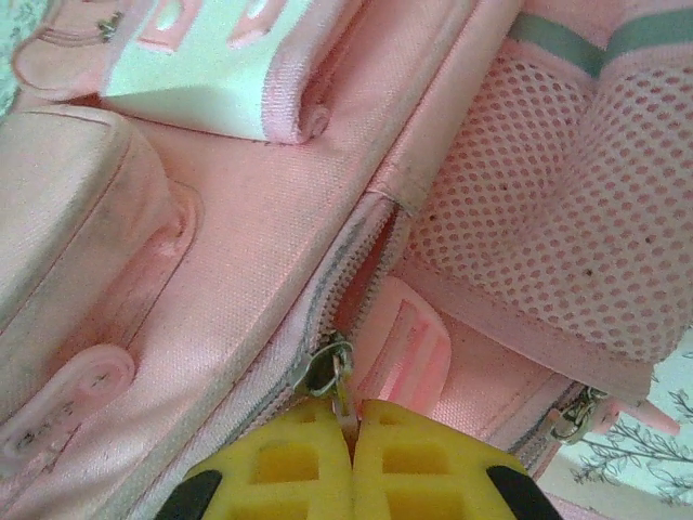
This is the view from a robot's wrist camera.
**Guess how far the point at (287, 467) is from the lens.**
7.1 centimetres.

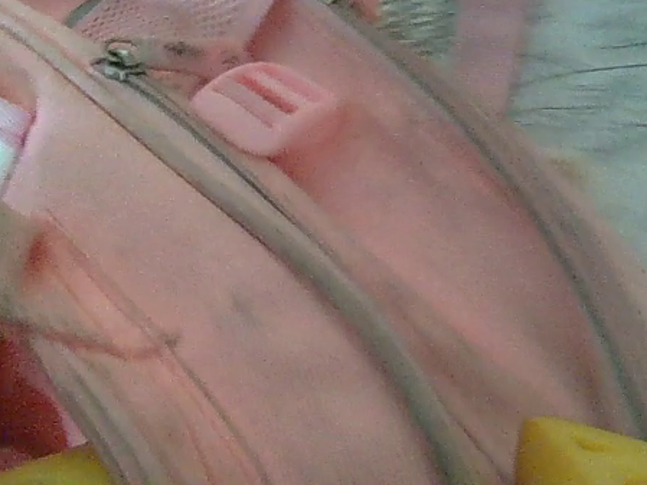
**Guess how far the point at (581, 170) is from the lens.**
18.3 centimetres.

